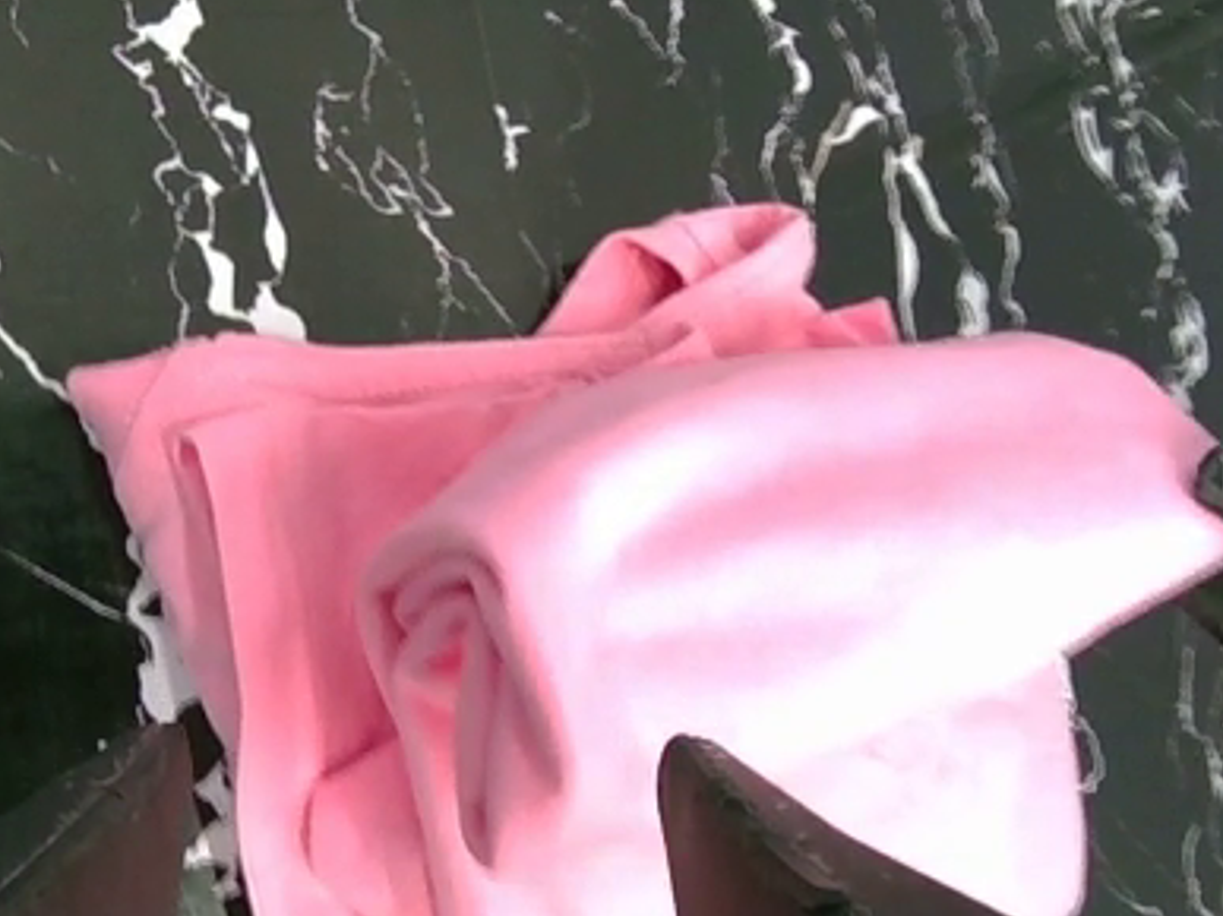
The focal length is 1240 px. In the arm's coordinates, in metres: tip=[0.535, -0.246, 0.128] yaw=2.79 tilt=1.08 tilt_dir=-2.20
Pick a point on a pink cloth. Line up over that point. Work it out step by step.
Pink cloth: pixel (690, 604)
Going straight down, the gripper lands at: (175, 777)
Offset right in the image ≈ 0.055 m
Offset up in the image ≈ 0.027 m
Image right, in the arm's axes = (cos(yaw), sin(yaw)) = (cos(2.79), sin(2.79)) = (-0.939, 0.344)
Image up, in the arm's axes = (-sin(yaw), cos(yaw)) = (-0.344, -0.939)
Move = offset right × image right + offset up × image up = 0.055 × (-0.939, 0.344) + 0.027 × (-0.344, -0.939) = (-0.061, -0.006) m
Target = tip + move = (0.535, -0.246) + (-0.061, -0.006) = (0.474, -0.252) m
Distance to move = √((-0.061)² + (-0.006)²) = 0.061 m
Lined up to begin with (within 0.02 m)? 0.061 ≥ 0.02, so no
